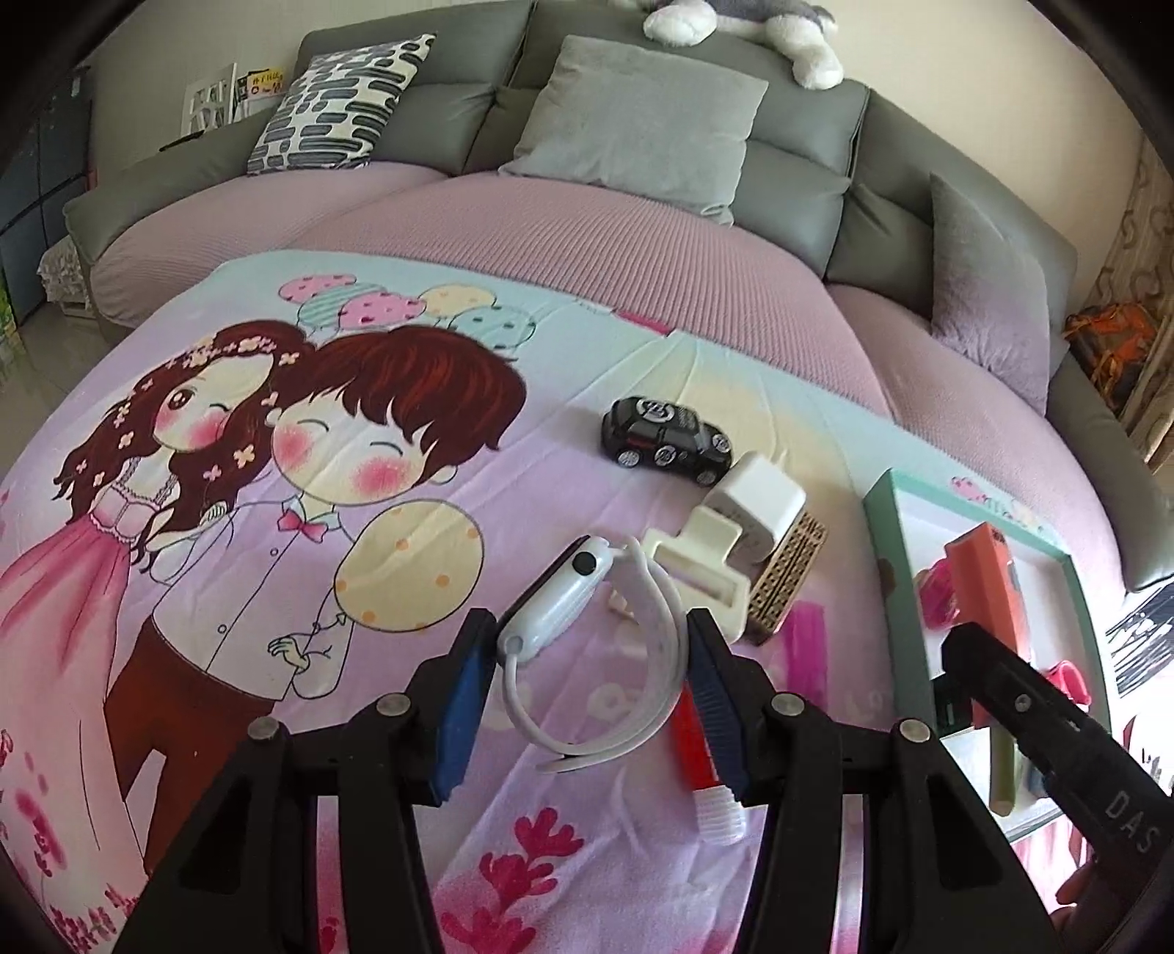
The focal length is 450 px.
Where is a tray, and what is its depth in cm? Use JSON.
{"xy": [888, 529], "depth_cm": 21.6}
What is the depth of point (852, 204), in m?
0.666
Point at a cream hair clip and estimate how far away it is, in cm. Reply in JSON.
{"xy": [705, 573], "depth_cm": 18.0}
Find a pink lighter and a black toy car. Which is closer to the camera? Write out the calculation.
Pink lighter: pixel (800, 632), depth ~ 18.4 cm
Black toy car: pixel (665, 441), depth ~ 22.2 cm
Depths: 18.4 < 22.2
Closer to the camera: pink lighter
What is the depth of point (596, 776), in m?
0.140
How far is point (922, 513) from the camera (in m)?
0.248
